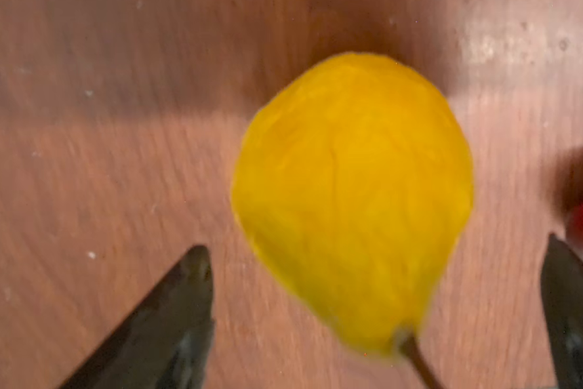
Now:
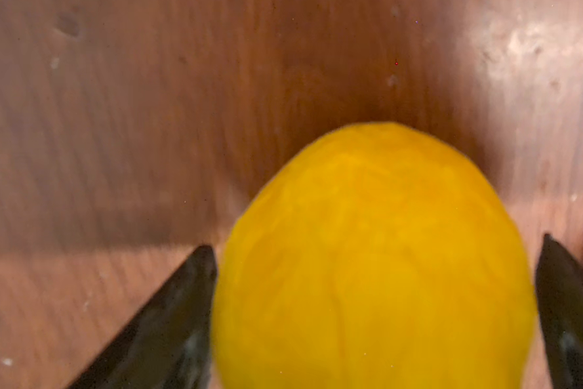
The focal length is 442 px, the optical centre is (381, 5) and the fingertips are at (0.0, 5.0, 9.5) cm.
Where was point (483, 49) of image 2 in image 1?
out of view
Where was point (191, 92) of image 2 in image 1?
[238, 28]
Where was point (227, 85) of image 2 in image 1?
[266, 23]
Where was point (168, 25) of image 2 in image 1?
out of view
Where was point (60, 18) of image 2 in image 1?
out of view
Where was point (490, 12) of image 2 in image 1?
out of view
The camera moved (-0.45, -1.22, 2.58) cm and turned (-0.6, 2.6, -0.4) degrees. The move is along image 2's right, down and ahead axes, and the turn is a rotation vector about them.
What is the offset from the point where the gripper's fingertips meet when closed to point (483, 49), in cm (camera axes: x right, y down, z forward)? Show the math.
Match in image 1: out of view, so can't triangulate
Depth by eye ≈ 9.2 cm
Right of the camera = (x − centre x) × depth / focal length = (483 − 381) × 9.2 / 442 = 2.1 cm
Down from the camera = (y − centre y) × depth / focal length = (49 − 5) × 9.2 / 442 = 0.9 cm
From the fingertips = (right, down, depth) − fingertips = (2.1, 0.9, 9.2) − (0.0, 5.0, 9.5) = (2.1, -4.1, -0.3) cm
Would closing now pinch that exact spot? no
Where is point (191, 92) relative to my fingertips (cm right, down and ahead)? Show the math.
Match in image 1: (238, 28)
Lens distortion: small
Corrected for the turn = (238, 28) rotated by (0.6, -2.6, 0.4) degrees = (215, 23)
Parallax in y = 23 − 92 = -69 px
Pixels from centre = 23 − 5 = 18 px
Depth = (focal length × move down − pixels from centre × move ahead) / parallax = (442 × (-1.22) − 18 × 2.58) / (-69) = (-539.24 − 46.44) / (-69) = -585.68 / (-69) = 8.5 cm
Right of the camera = (x − centre x) × depth / focal length = (191 − 381) × 8.5 / 442 = -3.7 cm
Down from the camera = (y − centre y) × depth / focal length = (92 − 5) × 8.5 / 442 = 1.7 cm
From the fingertips = (right, down, depth) − fingertips = (-3.7, 1.7, 8.5) − (0.0, 5.0, 9.5) = (-3.7, -3.3, -1.0) cm
Would closing now pinch that exact spot? no
